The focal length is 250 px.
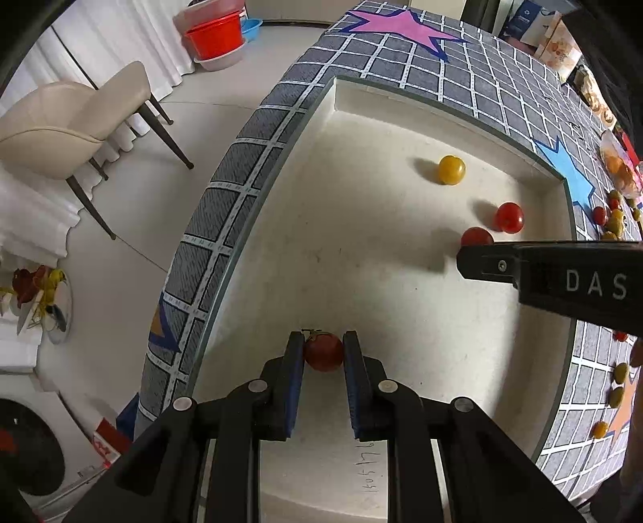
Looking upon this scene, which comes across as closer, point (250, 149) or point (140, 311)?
point (250, 149)

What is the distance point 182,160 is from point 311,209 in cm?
96.3

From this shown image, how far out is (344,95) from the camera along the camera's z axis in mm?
152

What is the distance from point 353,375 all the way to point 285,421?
0.03 meters

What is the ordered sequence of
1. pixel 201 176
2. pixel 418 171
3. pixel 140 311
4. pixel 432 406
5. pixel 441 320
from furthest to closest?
1. pixel 201 176
2. pixel 140 311
3. pixel 418 171
4. pixel 441 320
5. pixel 432 406

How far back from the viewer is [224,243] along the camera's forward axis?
144 millimetres

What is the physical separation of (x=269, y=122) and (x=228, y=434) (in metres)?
0.20

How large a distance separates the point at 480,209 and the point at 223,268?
175 mm

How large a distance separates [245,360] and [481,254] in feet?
0.45

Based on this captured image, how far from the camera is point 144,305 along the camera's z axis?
688mm

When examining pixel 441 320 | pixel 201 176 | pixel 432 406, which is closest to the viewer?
pixel 432 406

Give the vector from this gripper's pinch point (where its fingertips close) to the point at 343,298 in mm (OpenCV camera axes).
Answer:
(11, -22, 3)

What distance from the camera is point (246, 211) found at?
14.9 cm

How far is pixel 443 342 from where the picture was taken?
12.6cm

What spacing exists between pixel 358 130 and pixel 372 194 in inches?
2.29

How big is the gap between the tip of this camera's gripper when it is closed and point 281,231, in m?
0.07

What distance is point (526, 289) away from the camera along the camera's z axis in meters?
0.08

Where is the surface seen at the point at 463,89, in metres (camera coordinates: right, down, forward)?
(0.153, -0.200, 0.181)

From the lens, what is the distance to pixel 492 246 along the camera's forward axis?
9.8 centimetres

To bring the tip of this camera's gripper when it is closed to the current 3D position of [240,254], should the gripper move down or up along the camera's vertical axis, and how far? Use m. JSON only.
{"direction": "up", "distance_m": 0.044}

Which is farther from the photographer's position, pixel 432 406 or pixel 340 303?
pixel 340 303

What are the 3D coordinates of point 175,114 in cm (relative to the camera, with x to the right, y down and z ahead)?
(-74.3, -79.4, 88.4)

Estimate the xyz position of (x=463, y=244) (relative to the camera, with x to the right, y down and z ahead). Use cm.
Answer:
(8.1, -1.7, 12.7)

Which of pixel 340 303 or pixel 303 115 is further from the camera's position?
pixel 303 115

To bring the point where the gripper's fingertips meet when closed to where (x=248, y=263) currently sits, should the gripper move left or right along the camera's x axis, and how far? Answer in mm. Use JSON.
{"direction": "left", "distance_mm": 42}

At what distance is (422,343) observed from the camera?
4.96 inches

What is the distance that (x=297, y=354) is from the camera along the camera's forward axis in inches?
3.68
